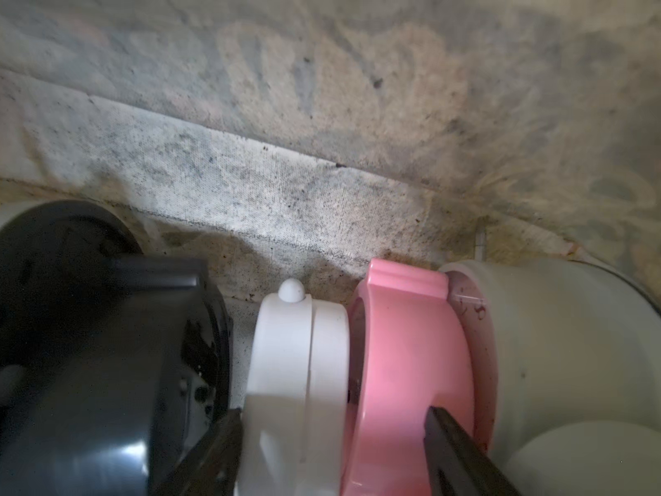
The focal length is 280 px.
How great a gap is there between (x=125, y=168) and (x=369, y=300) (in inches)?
5.19

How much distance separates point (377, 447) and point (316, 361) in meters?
0.033

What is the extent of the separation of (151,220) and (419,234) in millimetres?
146

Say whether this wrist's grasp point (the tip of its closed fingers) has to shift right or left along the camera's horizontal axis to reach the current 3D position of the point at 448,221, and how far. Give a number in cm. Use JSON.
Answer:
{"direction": "right", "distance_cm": 6.3}

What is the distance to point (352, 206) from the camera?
0.148 metres

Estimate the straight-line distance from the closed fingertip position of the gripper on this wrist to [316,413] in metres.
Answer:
0.007

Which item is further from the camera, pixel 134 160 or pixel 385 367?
pixel 134 160

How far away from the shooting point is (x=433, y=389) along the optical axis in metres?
0.093

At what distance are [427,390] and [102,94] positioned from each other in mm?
174

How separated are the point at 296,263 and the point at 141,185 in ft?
0.285

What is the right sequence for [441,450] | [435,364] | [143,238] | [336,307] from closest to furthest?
[441,450]
[435,364]
[336,307]
[143,238]

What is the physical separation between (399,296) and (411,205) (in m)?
0.054

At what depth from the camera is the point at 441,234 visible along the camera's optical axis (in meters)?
0.155

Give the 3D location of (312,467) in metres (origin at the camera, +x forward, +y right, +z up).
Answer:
(0.089, -0.006, -0.068)

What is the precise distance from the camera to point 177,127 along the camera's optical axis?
0.131 m

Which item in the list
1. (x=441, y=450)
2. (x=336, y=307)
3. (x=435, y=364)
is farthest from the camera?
(x=336, y=307)

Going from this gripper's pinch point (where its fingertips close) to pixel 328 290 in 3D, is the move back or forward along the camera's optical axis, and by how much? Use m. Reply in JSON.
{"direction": "forward", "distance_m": 0.076}

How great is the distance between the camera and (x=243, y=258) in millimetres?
161

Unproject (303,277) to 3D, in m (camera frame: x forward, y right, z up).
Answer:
(0.165, -0.016, -0.017)

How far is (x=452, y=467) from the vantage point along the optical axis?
0.069m

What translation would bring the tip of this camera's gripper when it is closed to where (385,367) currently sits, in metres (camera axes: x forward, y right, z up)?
(0.001, 0.017, 0.016)

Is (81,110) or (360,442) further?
(81,110)

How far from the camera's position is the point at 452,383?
0.310 feet

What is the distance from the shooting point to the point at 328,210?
149mm

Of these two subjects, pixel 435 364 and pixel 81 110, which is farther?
pixel 81 110

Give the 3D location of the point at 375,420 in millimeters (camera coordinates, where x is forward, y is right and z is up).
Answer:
(89, 15, -53)

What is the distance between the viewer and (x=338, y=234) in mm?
154
